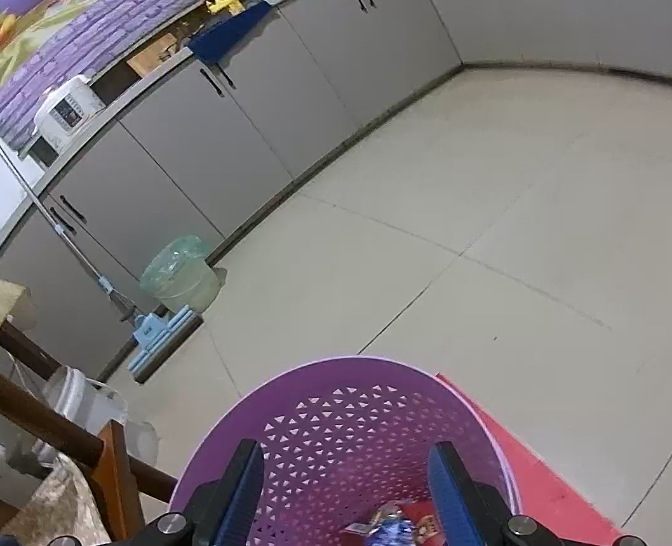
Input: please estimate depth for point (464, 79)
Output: 1.69 meters or so.
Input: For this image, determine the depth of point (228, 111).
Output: Maybe 1.35 meters.
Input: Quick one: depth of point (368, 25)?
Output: It's roughly 1.48 meters from the lens.
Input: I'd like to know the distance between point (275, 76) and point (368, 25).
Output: 0.50 meters or so.
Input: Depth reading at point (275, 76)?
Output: Looks like 1.38 meters.
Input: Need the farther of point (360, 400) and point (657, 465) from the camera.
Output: Point (657, 465) is farther.
